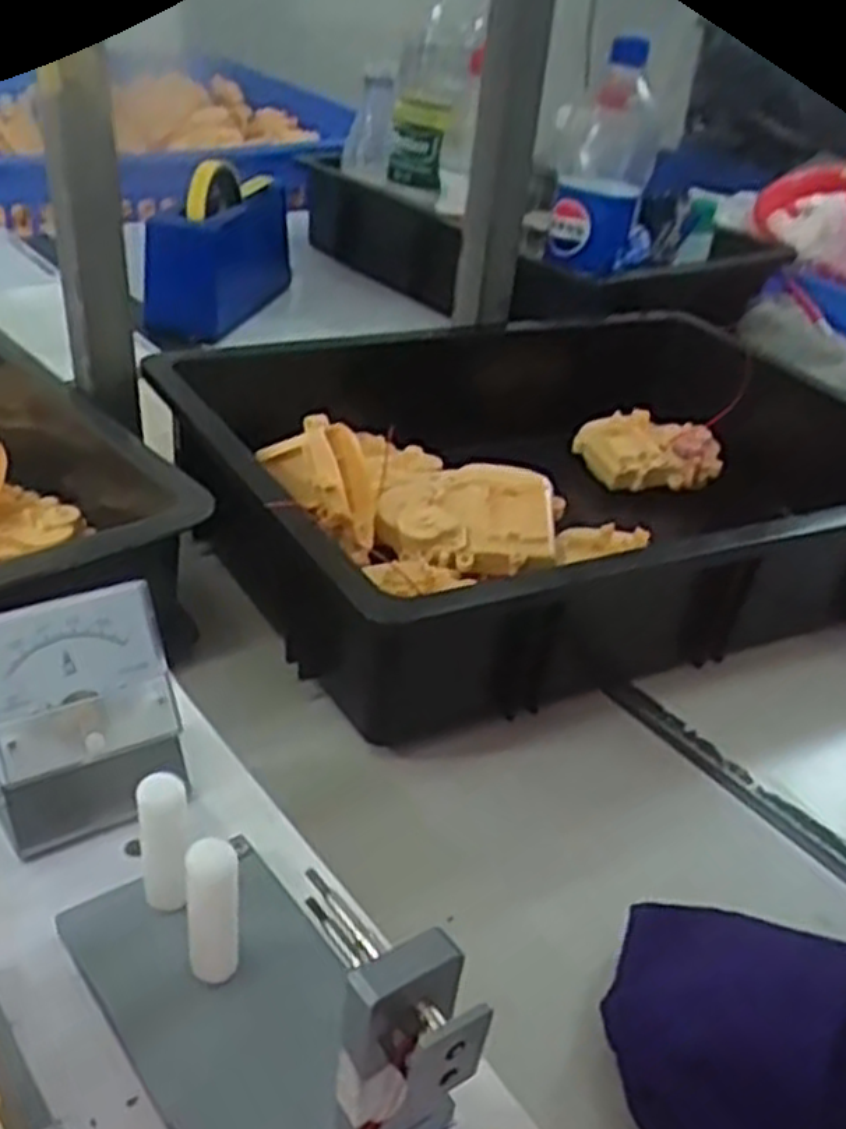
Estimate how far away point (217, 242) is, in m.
0.928
